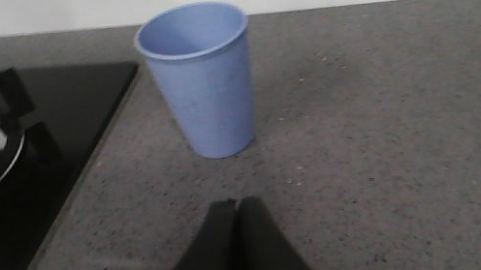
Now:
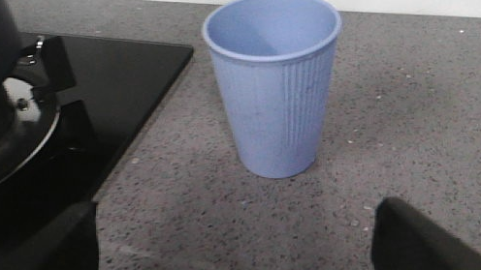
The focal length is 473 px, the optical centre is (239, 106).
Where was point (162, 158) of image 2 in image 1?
[123, 157]
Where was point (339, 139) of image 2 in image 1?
[272, 118]
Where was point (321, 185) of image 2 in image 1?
[260, 156]
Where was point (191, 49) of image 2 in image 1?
[136, 64]
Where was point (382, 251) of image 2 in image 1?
on the gripper
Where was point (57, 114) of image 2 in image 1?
[22, 137]
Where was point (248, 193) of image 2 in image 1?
[201, 172]
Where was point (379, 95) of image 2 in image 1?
[301, 78]
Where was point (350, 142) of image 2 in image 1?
[281, 119]
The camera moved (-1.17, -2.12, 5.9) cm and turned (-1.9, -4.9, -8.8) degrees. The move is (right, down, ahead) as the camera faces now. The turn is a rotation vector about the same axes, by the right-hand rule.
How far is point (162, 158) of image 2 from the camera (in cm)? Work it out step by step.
In image 1: (123, 157)
Lens distortion: small
Without the rotation = (123, 157) rotated by (1.9, 4.9, 8.8) degrees = (160, 126)
Shift in y = 126 − 158 = -32 px
Pixels from centre = 126 − 106 = 20 px
Depth = (focal length × move down − pixels from centre × move ahead) / shift = (473 × (-2.12) − 20 × 5.9) / (-32) = (-1002.76 − 118) / (-32) = -1120.76 / (-32) = 35.0 cm
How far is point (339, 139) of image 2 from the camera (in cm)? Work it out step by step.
In image 1: (272, 118)
Lens distortion: small
Without the rotation = (272, 118) rotated by (1.9, 4.9, 8.8) degrees = (312, 110)
Shift in y = 110 − 139 = -29 px
Pixels from centre = 110 − 106 = 4 px
Depth = (focal length × move down − pixels from centre × move ahead) / shift = (473 × (-2.12) − 4 × 5.9) / (-29) = (-1002.76 − 23.6) / (-29) = -1026.36 / (-29) = 35.4 cm
